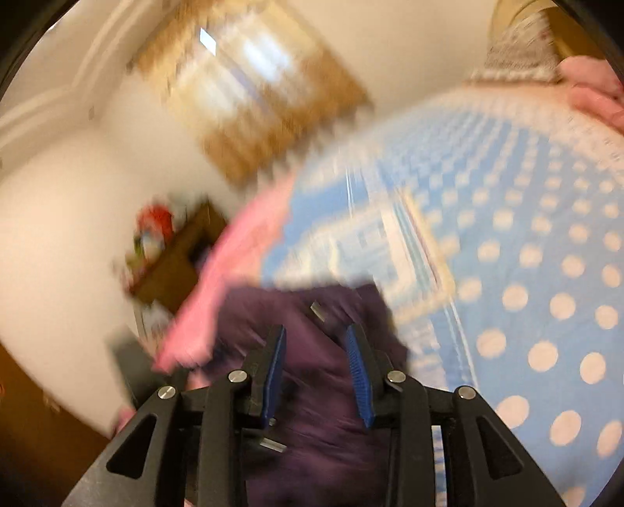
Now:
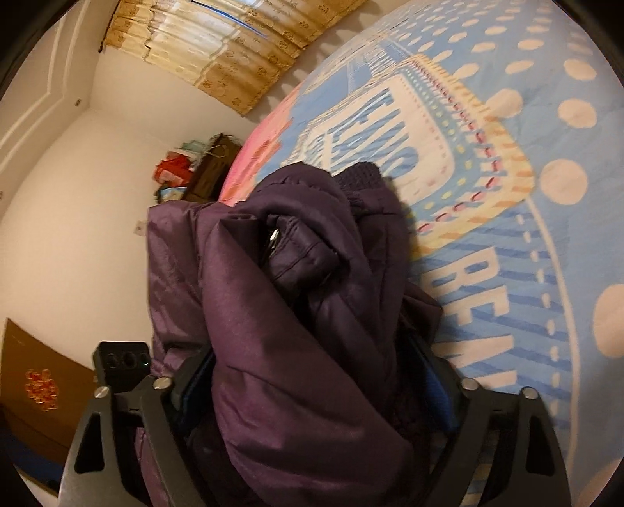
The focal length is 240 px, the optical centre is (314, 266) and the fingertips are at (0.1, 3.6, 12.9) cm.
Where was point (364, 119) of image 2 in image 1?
[363, 238]
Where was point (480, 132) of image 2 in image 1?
[433, 265]
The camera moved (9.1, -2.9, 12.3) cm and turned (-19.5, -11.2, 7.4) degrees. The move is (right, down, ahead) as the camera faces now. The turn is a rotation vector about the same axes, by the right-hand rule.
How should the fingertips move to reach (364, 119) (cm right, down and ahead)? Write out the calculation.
In image 1: (363, 238)
Lens distortion: too large to triangulate
Depth by eye ≈ 23.9 cm
Right of the camera ≈ 5.8 cm
Down from the camera ≈ -17.2 cm
Offset = (right, down, depth) - fingertips = (5.8, -17.2, 23.9) - (0.1, 3.6, 12.9) = (5.7, -20.8, 11.0) cm
If I closed now, would that point be between the fingertips? no
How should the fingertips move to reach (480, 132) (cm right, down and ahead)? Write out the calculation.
In image 1: (433, 265)
Lens distortion: too large to triangulate
Depth by eye ≈ 11.2 cm
Right of the camera ≈ 11.0 cm
Down from the camera ≈ -8.9 cm
Offset = (right, down, depth) - fingertips = (11.0, -8.9, 11.2) - (0.1, 3.6, 12.9) = (10.9, -12.5, -1.7) cm
If I closed now, would that point be between the fingertips? no
